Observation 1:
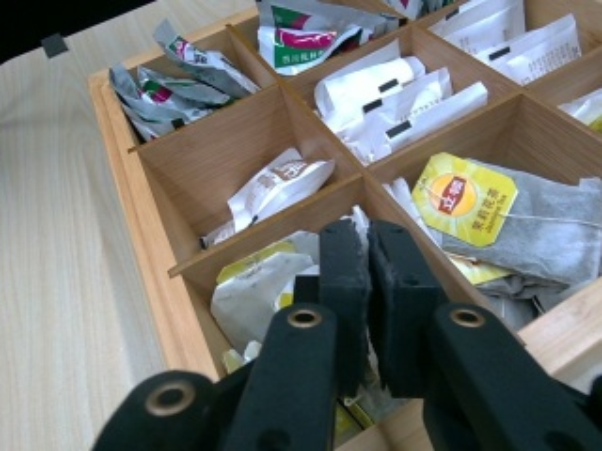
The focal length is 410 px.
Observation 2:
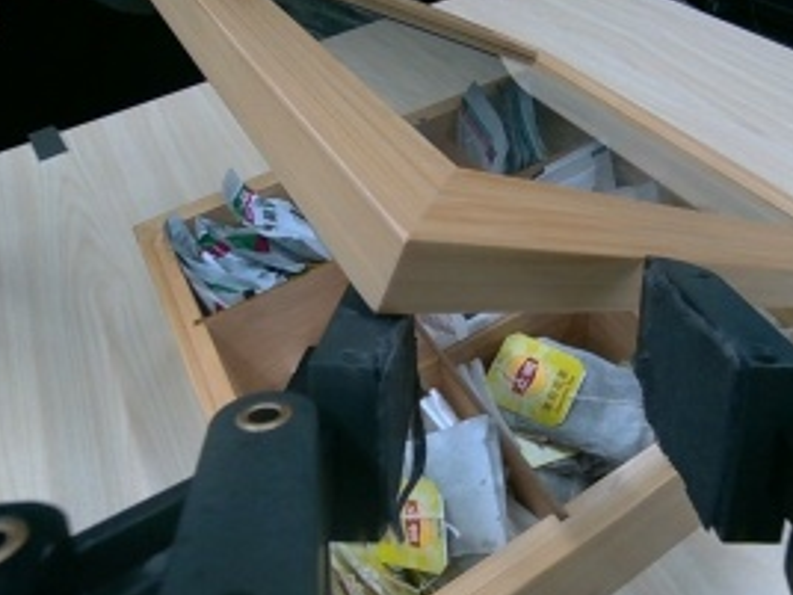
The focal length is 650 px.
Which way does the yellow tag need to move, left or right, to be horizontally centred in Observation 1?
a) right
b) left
b
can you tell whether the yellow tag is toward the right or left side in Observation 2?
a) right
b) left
a
